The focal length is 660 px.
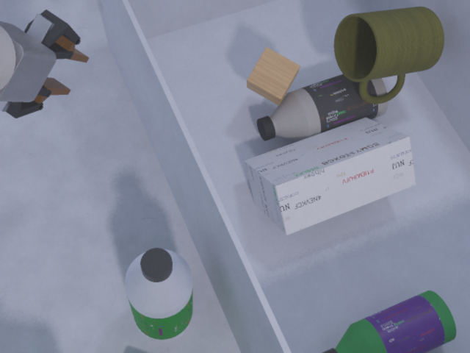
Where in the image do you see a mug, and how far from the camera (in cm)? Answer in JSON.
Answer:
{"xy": [396, 46], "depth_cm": 77.7}

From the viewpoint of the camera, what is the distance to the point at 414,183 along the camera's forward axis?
0.79m

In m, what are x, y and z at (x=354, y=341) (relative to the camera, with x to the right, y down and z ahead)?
(0.129, 0.179, 0.718)

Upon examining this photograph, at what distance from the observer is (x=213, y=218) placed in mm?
638

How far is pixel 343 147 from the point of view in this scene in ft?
2.58

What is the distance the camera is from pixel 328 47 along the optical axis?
0.97 metres

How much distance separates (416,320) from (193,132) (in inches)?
14.64

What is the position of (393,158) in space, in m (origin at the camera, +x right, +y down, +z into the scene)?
(0.185, -0.021, 0.772)

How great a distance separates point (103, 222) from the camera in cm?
82.5

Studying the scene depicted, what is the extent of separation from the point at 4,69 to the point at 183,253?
0.38 m

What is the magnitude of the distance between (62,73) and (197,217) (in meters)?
0.34

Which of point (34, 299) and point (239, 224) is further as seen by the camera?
point (239, 224)

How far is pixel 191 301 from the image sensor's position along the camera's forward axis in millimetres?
704

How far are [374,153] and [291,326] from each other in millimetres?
224

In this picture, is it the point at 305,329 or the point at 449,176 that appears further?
the point at 449,176

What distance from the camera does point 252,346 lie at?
0.67 m

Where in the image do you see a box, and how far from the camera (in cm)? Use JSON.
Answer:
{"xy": [330, 173], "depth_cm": 75.0}

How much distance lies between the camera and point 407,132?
0.91 m

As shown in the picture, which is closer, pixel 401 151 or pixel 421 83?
pixel 401 151
